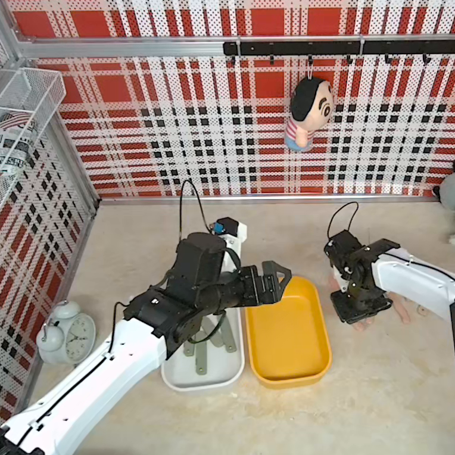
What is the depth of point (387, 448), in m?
0.820
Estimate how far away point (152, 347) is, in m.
0.522
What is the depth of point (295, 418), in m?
0.856
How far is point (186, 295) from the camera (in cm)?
59.8
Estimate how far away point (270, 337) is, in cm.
96.3
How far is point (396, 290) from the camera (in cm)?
68.5
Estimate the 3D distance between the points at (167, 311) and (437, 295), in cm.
36.1
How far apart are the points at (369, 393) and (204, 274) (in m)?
0.484
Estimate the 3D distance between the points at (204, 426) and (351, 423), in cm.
28.7
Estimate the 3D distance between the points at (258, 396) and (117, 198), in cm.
74.5
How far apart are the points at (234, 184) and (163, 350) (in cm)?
79.2
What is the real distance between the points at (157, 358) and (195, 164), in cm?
76.2
